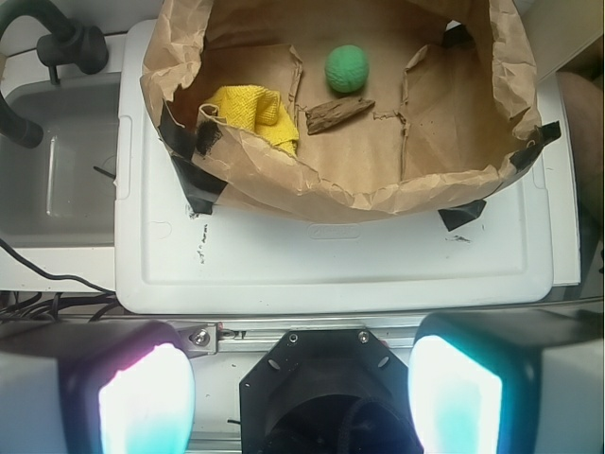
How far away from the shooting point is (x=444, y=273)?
28.7cm

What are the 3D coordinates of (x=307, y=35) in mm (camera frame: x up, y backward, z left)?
(189, -293, -20)

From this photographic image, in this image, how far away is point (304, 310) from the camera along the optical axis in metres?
0.286

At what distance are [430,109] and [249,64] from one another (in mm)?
179

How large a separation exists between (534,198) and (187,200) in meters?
0.332

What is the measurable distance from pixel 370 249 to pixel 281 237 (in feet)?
0.273

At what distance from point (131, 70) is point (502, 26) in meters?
0.324

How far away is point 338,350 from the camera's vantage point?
0.837ft

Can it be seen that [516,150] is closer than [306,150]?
Yes

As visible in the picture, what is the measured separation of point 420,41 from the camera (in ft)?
0.959

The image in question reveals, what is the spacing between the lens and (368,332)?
0.856 feet

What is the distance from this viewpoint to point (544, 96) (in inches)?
11.51

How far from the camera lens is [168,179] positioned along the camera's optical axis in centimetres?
29.9

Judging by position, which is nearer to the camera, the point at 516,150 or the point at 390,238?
the point at 516,150

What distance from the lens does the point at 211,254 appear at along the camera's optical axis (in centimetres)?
29.2

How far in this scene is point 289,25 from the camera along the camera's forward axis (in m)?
0.286

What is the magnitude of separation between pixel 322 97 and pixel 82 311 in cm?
32.4

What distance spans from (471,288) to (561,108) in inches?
8.32

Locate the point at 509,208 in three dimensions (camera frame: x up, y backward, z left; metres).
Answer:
(0.022, -0.289, -0.215)

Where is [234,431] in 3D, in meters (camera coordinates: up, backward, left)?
(-0.189, -0.286, 0.050)

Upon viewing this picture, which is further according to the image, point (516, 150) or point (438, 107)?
point (438, 107)
